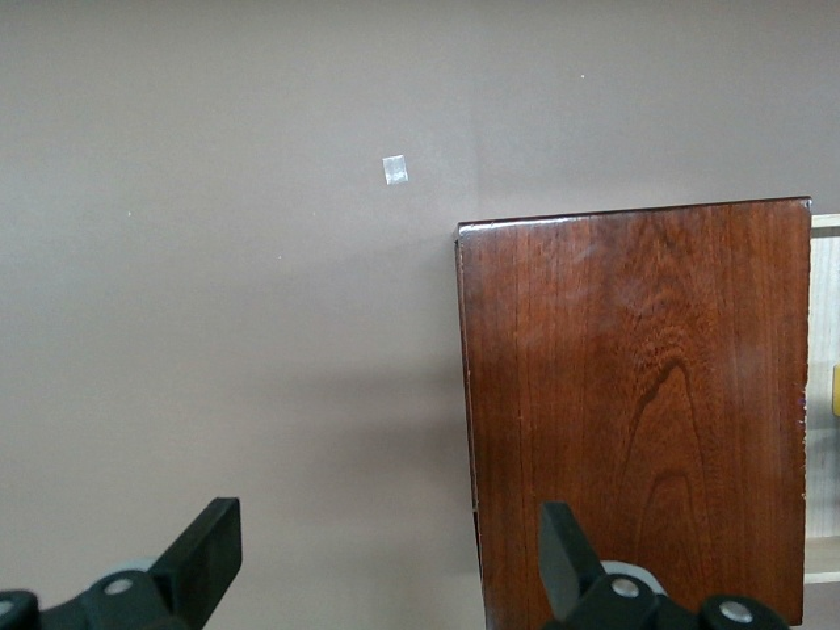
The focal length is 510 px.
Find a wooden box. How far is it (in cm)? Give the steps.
Position in the image: (643, 394)
Edge pixels: (466, 413), (806, 413)
Span in the image = 806 - 466 = 340 px
True span ~ 25.9 cm
Distance = focal length * true span / span in the image = 510 * 25.9 / 340 = 38.9 cm
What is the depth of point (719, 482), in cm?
39.2
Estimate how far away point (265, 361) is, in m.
0.605
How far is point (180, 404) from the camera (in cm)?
61.5
